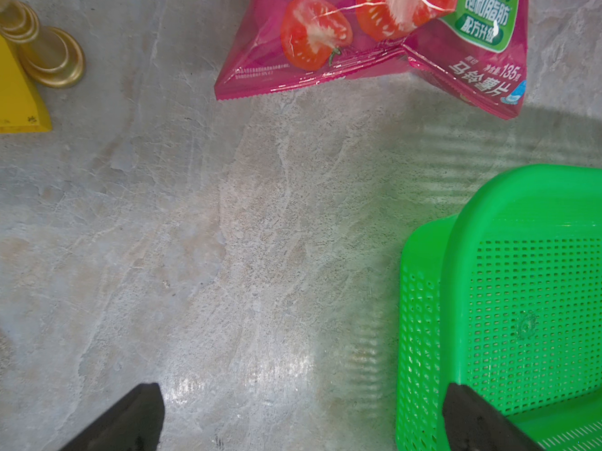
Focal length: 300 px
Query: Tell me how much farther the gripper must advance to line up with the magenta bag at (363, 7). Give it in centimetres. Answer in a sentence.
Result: To be level with the magenta bag at (363, 7), the gripper must still advance 11.6 centimetres.
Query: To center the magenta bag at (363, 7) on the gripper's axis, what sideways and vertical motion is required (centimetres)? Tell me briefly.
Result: Shift 2.8 centimetres right and 10.8 centimetres up.
